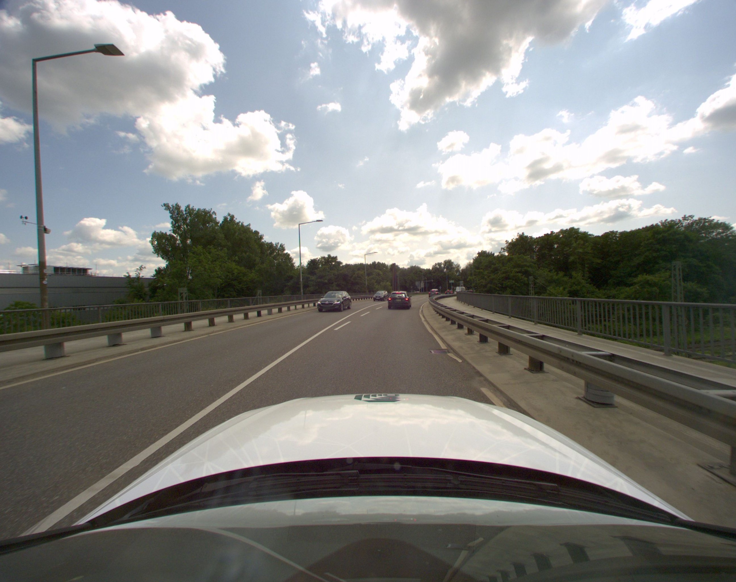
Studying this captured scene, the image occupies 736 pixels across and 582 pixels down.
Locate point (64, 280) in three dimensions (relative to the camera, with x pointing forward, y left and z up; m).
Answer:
(79.37, 89.09, 2.69)

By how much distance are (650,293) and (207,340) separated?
6446 cm

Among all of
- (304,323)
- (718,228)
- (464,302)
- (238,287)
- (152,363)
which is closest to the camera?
(152,363)

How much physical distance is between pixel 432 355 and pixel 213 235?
78283 millimetres

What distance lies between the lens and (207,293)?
49705 mm

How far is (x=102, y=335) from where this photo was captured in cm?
671

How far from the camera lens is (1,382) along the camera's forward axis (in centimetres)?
252

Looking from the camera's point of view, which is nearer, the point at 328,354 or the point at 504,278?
the point at 328,354

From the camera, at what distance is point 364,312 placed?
19183mm

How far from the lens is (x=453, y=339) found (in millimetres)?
8186

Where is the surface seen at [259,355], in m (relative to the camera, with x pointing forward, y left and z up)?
(6.60, 2.72, -1.56)

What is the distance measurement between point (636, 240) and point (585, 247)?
11.3 metres

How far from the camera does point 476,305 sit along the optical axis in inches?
726

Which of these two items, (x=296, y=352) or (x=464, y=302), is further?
(x=464, y=302)

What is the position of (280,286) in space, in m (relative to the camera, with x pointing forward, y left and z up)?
(62.35, 20.88, 0.77)

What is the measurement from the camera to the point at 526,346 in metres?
4.40

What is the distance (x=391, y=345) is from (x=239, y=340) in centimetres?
478

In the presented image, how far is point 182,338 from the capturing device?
8.66m

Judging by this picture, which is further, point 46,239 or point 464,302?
point 464,302

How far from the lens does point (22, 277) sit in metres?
71.3

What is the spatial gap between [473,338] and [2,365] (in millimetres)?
8283

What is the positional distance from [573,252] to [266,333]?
253 ft

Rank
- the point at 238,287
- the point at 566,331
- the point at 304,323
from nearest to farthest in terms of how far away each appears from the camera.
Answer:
the point at 566,331 < the point at 304,323 < the point at 238,287
